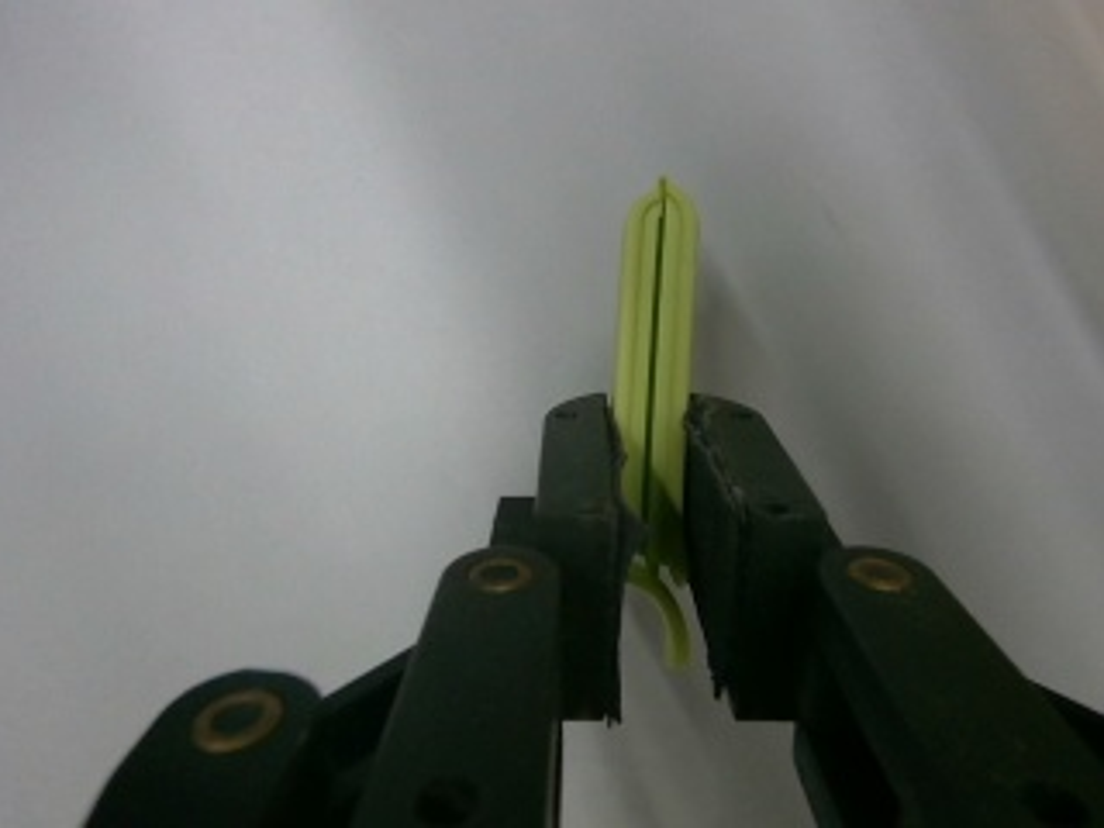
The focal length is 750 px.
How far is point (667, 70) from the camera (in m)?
0.14
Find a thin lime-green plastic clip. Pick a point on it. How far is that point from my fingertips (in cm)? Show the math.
Where the fingertips would meet: at (644, 457), depth ≈ 11.2 cm
Thin lime-green plastic clip: at (657, 329), depth ≈ 8.5 cm
Forward = object depth − fingertip depth = 8.5 − 11.2 = -2.7 cm
Right of the fingertips ≈ -0.1 cm
Down from the fingertips ≈ -1.6 cm
Total distance = √(forward² + right² + down²) = √((-2.7)² + (-0.1)² + (-1.6)²) = 3.1 cm
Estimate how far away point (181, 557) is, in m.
0.13
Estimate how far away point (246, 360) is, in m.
0.13
